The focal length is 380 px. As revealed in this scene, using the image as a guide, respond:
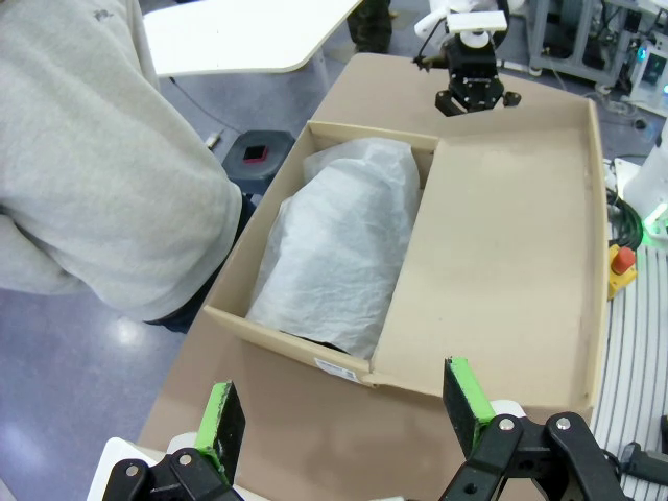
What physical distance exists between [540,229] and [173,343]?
63.67 inches

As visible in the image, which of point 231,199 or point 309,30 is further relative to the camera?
point 309,30

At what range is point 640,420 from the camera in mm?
465

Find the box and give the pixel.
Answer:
(314, 360)

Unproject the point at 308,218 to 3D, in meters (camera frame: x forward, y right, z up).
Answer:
(0.472, -0.032, 0.047)

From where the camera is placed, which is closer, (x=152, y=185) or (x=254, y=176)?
(x=152, y=185)

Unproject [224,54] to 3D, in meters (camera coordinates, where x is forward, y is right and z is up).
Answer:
(0.939, -0.309, 0.570)

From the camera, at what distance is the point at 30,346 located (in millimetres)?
1730

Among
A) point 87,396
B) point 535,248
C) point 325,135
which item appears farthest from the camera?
point 87,396

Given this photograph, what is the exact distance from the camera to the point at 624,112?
1753 mm

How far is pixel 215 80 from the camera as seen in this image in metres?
2.472

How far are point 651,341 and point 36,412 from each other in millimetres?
2600

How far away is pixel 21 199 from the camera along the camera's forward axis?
0.350 m

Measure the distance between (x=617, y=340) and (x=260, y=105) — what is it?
2.214 m

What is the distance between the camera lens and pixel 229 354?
0.527m

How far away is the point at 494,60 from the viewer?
44.8 centimetres

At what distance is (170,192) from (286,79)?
2046 mm

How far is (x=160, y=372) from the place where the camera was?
1552mm
